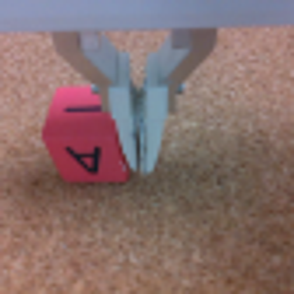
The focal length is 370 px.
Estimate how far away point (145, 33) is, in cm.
27.3
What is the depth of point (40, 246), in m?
0.168
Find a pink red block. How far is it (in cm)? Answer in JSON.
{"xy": [82, 141], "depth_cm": 15.7}
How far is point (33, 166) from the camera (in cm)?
19.7
